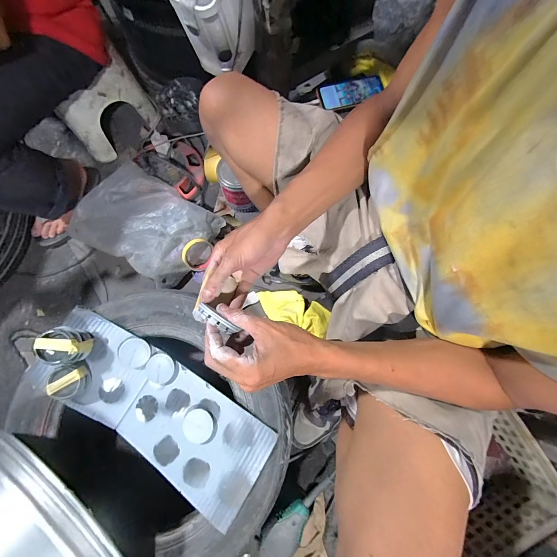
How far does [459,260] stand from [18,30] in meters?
0.74

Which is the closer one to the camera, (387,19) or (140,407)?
(140,407)

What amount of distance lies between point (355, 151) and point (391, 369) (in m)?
0.28

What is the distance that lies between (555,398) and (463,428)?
3.78 inches

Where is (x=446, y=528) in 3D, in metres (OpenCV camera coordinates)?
(0.168, 0.251, 0.279)

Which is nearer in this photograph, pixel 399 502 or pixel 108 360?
pixel 399 502

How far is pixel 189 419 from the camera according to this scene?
52.1cm

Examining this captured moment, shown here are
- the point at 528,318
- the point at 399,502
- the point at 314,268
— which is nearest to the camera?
the point at 528,318

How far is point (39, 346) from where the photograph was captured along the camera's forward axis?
47.3cm

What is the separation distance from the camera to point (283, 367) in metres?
0.30

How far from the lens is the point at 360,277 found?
0.40 metres

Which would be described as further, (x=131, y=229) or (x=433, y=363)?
(x=131, y=229)

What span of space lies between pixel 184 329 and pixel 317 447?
1.414 ft

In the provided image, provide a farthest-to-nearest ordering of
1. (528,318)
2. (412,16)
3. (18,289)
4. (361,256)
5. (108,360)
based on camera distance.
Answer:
(18,289), (412,16), (108,360), (361,256), (528,318)

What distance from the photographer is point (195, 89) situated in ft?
2.73

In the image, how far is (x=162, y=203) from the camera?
69.7 cm

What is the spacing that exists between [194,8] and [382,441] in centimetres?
69.5

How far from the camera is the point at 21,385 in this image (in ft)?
1.74

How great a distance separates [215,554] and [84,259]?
750mm

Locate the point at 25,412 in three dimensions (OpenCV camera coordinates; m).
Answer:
(-0.476, 0.253, 0.524)

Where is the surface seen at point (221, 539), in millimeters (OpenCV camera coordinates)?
(-98, 451, 481)

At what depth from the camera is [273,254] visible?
1.227 feet

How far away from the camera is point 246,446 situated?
0.51 m
